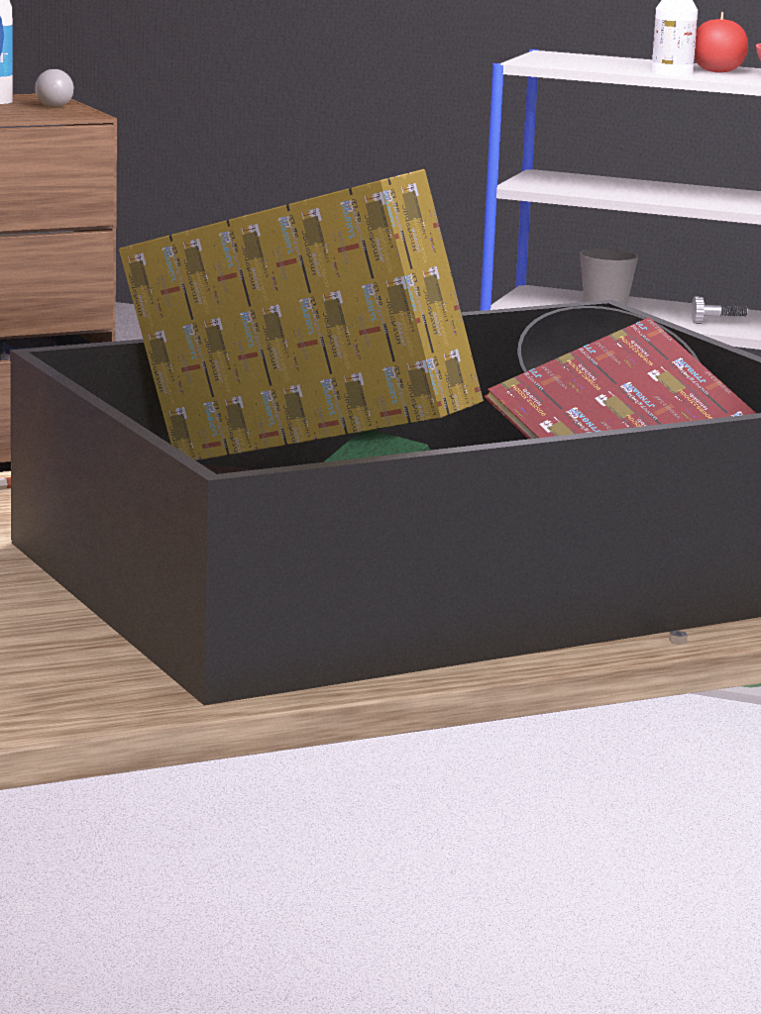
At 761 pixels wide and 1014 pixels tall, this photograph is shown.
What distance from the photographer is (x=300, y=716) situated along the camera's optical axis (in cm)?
180.0

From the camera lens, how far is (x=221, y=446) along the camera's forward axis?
2.08 meters

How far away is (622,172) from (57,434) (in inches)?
143.29

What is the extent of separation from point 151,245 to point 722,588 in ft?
1.80

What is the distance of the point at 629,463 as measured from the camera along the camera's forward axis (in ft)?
6.30

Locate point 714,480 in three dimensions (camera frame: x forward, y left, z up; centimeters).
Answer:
(196.6, -26.4, 2.1)

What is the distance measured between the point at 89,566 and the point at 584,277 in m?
1.77

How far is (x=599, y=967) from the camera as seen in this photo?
285.1 centimetres

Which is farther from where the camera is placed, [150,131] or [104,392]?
[150,131]

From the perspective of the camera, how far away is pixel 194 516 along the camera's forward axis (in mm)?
1778

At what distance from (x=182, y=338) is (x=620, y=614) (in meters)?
0.43

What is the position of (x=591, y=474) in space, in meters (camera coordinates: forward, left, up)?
(1.907, -0.161, 0.025)

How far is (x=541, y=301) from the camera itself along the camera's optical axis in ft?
12.08

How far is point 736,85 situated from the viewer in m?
3.41

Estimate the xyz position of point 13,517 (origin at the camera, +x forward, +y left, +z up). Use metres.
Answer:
(2.123, 0.312, -0.009)

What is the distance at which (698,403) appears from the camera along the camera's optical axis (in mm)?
2107

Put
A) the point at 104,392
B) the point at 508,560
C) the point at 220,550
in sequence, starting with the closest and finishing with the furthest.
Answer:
the point at 220,550 → the point at 508,560 → the point at 104,392

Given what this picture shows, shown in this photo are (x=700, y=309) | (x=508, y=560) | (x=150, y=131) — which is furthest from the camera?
(x=150, y=131)

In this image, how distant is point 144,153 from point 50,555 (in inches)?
153.87

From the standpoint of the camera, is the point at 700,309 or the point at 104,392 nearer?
the point at 104,392

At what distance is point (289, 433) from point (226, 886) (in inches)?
44.07

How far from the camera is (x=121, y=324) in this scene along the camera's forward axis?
576.7cm
